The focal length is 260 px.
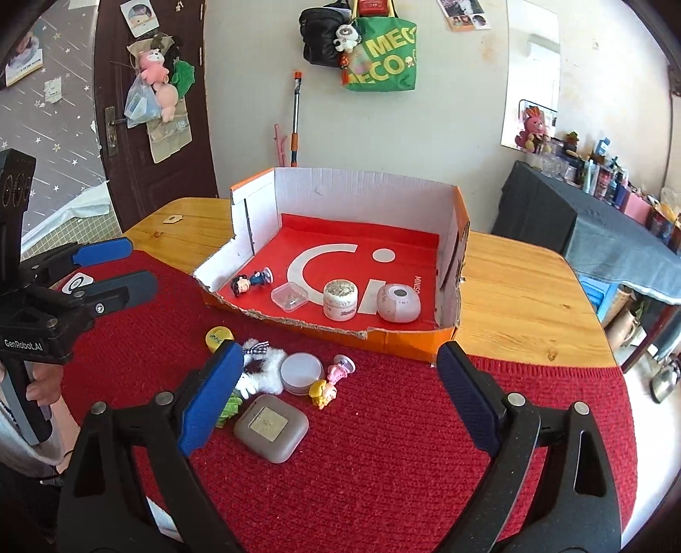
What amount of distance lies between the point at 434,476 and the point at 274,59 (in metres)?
1.653

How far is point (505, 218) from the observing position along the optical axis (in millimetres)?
1089

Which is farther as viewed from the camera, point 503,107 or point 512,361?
point 503,107

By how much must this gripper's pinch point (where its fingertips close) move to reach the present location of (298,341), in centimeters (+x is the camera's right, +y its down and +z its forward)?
(-4.1, 3.3, 12.4)

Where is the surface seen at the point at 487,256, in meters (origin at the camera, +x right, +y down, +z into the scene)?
(0.248, -0.025, 0.387)

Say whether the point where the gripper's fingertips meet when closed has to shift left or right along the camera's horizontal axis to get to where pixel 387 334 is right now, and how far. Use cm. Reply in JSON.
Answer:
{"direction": "right", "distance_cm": 3.6}

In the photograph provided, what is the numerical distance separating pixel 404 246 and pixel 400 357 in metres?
0.193

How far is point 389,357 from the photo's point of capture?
0.236 meters

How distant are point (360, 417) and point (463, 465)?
0.097 m

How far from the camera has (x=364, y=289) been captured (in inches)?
12.40

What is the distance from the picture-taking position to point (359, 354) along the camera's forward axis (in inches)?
9.46

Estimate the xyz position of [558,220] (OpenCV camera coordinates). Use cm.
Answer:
(69.4, -16.0, 60.3)

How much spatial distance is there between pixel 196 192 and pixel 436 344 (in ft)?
5.819

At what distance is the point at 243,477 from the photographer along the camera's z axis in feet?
0.466

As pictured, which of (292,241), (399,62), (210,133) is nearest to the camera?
(292,241)

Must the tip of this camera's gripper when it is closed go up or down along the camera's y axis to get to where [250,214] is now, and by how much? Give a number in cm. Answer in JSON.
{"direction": "up", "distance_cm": 11.7}

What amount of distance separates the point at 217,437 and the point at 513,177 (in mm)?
1394

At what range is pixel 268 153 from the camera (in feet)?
4.674

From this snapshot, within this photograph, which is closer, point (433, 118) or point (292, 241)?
point (292, 241)

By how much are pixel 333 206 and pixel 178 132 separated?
141.8 cm

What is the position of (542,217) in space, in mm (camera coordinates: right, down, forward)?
(733, -193, 718)

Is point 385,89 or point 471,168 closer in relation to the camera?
point 385,89

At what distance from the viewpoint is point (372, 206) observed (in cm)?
37.7

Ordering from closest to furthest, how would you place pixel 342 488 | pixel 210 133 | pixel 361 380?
1. pixel 342 488
2. pixel 361 380
3. pixel 210 133

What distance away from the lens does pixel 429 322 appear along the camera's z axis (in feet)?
0.850

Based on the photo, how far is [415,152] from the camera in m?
1.186

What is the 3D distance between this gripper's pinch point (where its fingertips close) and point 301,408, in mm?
107
